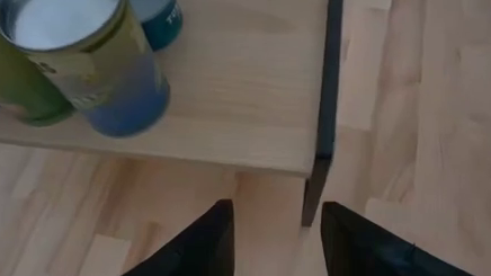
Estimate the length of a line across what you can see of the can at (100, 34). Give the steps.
Real size ≈ 5.8 cm
Edges: (54, 80), (129, 7)
Size in pixels = sqrt((129 - 54)^2 + (80 - 7)^2) = 105 px
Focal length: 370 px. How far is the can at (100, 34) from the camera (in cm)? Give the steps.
Depth = focal length * real size / size in pixels = 370 * 5.8 / 105 = 20.4 cm
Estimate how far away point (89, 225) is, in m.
0.40
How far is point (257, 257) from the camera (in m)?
0.37
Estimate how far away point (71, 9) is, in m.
0.20
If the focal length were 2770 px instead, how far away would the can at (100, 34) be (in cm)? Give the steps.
Depth = focal length * real size / size in pixels = 2770 * 5.8 / 105 = 153.0 cm
